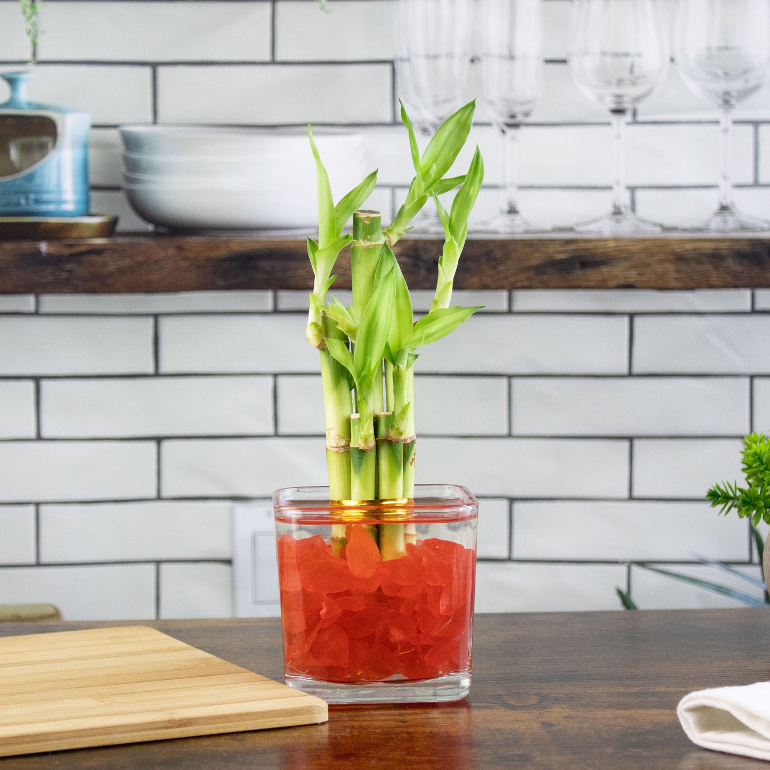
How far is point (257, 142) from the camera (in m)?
3.02
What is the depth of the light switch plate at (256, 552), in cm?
324.7
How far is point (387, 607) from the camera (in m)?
2.65
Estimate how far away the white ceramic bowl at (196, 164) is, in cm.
301.6
